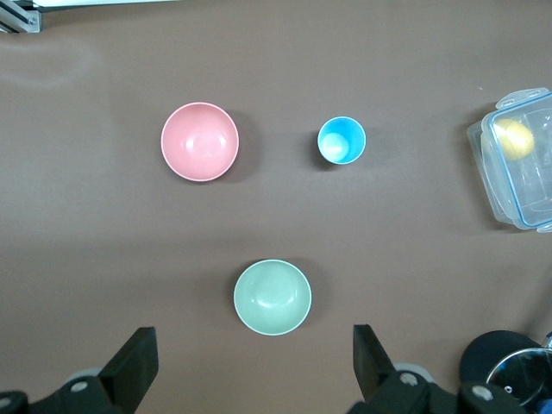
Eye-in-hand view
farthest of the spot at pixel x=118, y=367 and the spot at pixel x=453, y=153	the spot at pixel x=453, y=153
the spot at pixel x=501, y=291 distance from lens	61.8 centimeters
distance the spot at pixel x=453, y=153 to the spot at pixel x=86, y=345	79.2 centimeters
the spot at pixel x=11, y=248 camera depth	64.5 centimeters
